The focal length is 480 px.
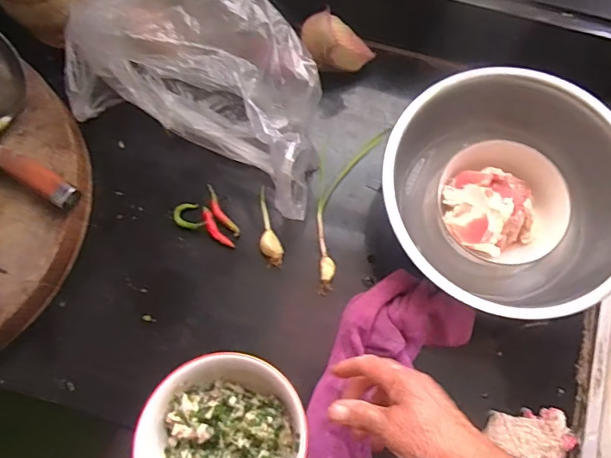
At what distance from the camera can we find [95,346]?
0.544m

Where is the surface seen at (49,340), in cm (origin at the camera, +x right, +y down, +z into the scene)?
(-28.6, 12.6, 55.5)

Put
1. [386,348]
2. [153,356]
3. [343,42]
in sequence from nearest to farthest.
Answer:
1. [386,348]
2. [153,356]
3. [343,42]

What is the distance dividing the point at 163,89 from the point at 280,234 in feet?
0.745

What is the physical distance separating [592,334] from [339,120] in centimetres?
38.8

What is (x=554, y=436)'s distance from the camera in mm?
460

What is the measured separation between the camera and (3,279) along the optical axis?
504mm

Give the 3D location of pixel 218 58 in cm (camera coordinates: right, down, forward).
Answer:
(-8.6, -17.1, 49.4)

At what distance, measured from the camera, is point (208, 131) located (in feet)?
1.836

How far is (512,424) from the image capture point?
0.474 metres

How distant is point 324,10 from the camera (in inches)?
23.09

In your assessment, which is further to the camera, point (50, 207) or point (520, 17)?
point (520, 17)

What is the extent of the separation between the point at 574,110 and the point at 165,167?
46.9 centimetres

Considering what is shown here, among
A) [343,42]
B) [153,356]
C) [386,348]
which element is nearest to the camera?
[386,348]

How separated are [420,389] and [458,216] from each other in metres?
0.212

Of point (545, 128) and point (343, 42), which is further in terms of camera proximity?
point (343, 42)

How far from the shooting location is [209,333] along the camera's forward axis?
536mm

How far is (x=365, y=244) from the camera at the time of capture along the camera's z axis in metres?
0.577

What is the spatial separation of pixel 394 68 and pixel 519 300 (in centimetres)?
33.5

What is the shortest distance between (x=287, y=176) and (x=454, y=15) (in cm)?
35.0

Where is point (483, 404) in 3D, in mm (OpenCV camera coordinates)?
(192, 188, 500)

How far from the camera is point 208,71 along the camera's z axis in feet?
1.590

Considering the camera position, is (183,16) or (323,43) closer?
(183,16)
